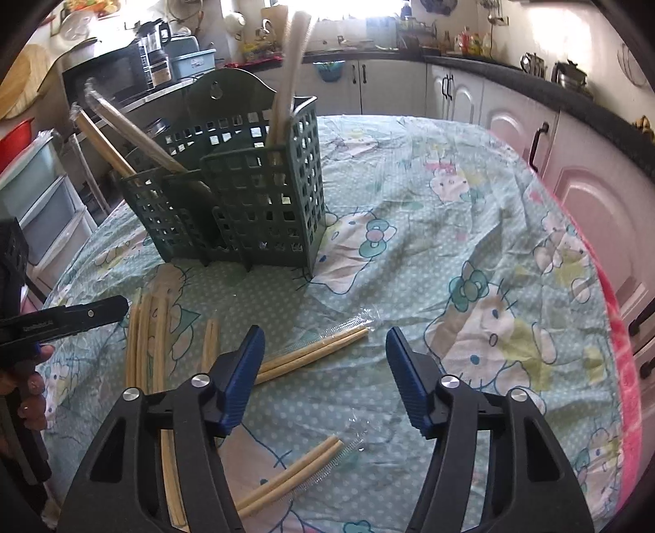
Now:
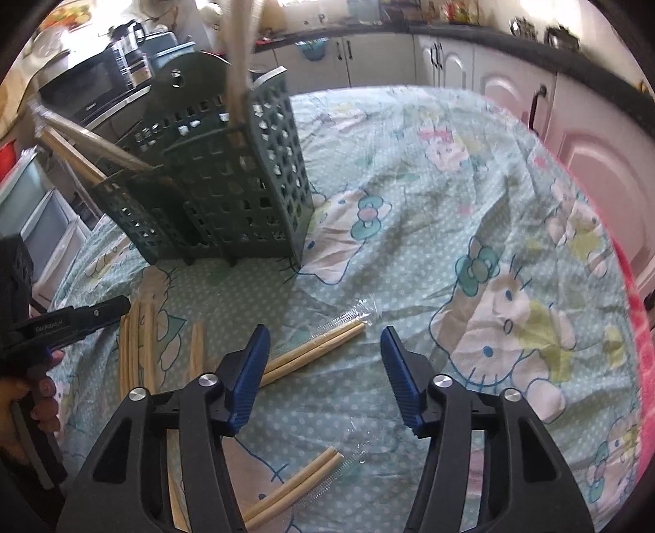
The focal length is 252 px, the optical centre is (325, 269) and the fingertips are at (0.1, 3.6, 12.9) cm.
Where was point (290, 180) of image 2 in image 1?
[311, 199]
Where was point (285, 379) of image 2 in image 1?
[293, 373]
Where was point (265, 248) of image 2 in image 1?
[281, 257]
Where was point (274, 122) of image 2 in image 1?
[305, 146]
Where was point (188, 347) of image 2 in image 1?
[201, 340]
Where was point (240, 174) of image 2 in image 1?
[272, 188]
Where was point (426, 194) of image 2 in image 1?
[428, 222]
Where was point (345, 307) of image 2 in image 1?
[351, 314]
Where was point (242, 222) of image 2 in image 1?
[264, 231]
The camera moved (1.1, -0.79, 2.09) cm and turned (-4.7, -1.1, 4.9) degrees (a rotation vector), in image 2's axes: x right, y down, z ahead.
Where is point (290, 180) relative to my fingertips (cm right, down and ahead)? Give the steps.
Same point in image 1: (311, 199)
Lens distortion: small
Corrected for the turn = (311, 199) rotated by (4.7, 1.1, -4.9) degrees = (309, 178)
Parallax in x = 309 − 290 = 19 px
Pixels from centre = 309 − 325 = -16 px
Depth = (focal length × move right − pixels from centre × move ahead) ÷ parallax = (252 × 1.1 − (-16) × 2.09) ÷ 19 = (277.2 − (-33.44)) ÷ 19 = 310.64 ÷ 19 = 16.3 cm
Right of the camera ≈ -2.4 cm
Down from the camera ≈ -6.0 cm
Offset = (right, down, depth) − fingertips = (-2.4, -6.0, 16.3) − (0.1, 3.6, 12.9) = (-2.5, -9.6, 3.4) cm
Between the fingers? no
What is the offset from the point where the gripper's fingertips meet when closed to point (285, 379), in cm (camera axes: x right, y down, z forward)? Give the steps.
Same point in image 1: (293, 373)
Lens distortion: small
Corrected for the turn = (293, 373) rotated by (4.7, 1.1, -4.9) degrees = (307, 351)
Parallax in y = 351 − 379 = -28 px
Pixels from centre = 351 − 269 = 82 px
Depth = (focal length × move down − pixels from centre × move ahead) ÷ parallax = (252 × (-0.79) − 82 × 2.09) ÷ (-28) = (-199.08 − 171.38) ÷ (-28) = -370.46 ÷ (-28) = 13.2 cm
Right of the camera ≈ -2.3 cm
Down from the camera ≈ 6.2 cm
Offset = (right, down, depth) − fingertips = (-2.3, 6.2, 13.2) − (0.1, 3.6, 12.9) = (-2.4, 2.6, 0.3) cm
Between the fingers? no
